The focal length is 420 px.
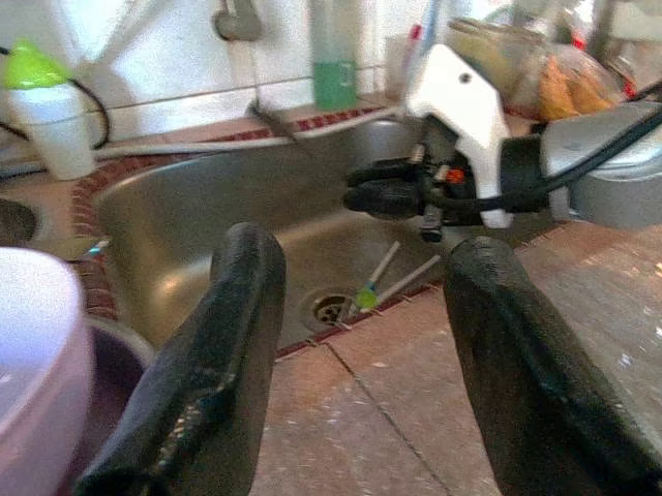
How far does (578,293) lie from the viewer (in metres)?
0.219

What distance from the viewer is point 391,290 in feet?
1.575

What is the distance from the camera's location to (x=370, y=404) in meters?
0.171

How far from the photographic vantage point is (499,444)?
0.239 feet

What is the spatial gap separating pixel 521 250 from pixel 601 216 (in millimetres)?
49

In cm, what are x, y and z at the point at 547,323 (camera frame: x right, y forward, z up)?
(3.5, 6.7, -1.2)

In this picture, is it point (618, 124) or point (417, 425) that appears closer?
point (417, 425)

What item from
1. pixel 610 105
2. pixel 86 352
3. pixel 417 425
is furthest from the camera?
pixel 610 105

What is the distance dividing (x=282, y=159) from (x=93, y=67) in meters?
0.218

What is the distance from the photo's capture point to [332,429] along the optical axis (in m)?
0.163

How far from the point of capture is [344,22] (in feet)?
1.674

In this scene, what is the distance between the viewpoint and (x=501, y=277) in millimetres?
80

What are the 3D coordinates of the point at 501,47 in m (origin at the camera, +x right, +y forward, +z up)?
(0.198, 0.488, 0.237)

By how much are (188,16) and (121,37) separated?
7.7 cm

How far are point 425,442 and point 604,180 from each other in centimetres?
15.3

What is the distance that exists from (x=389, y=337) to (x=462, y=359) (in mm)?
110

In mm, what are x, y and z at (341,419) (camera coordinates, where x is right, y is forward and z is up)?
(4, 166, -68)

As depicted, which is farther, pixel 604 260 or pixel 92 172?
pixel 92 172

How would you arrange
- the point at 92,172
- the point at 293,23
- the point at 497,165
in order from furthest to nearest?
the point at 293,23, the point at 92,172, the point at 497,165

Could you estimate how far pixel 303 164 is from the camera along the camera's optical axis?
1.681 feet

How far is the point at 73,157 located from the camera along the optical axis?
378 millimetres

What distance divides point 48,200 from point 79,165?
0.051m

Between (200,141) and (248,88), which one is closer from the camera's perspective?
(200,141)
